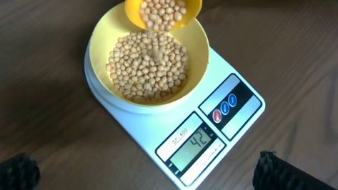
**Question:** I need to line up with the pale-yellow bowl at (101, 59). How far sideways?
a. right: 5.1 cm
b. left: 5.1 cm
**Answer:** b

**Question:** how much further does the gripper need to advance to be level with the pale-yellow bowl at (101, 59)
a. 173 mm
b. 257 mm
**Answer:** a

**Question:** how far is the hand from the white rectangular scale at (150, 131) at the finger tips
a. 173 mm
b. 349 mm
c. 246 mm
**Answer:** a

